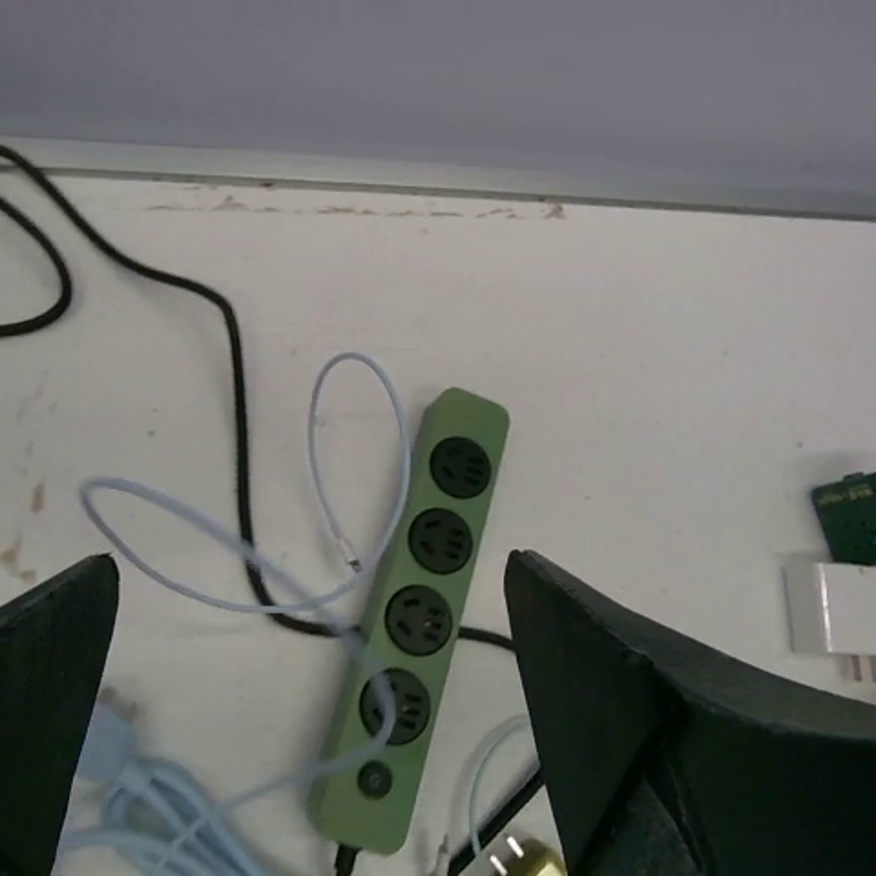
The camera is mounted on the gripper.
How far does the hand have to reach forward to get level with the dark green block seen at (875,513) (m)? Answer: 0.180 m
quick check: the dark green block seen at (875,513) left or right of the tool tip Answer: right
